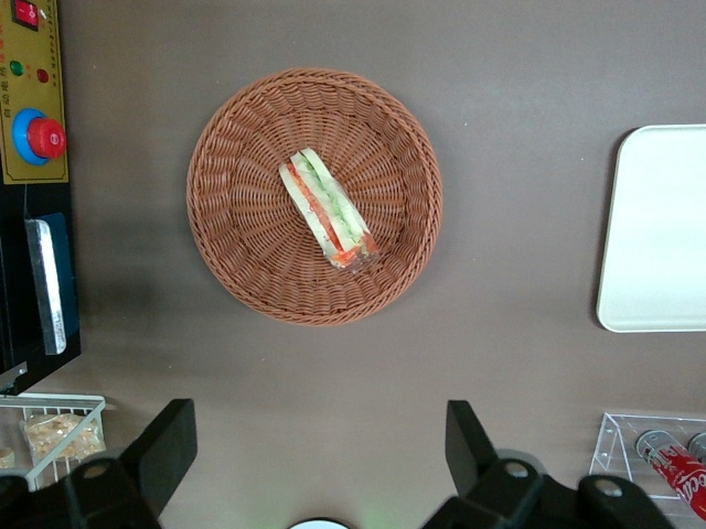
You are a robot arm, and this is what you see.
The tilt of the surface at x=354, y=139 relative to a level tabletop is 7 deg.
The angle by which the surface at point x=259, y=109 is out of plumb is 31 deg.
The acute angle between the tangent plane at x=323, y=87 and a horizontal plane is 60 deg.
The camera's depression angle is 75 deg.
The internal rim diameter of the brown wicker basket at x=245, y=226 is 27.5cm.
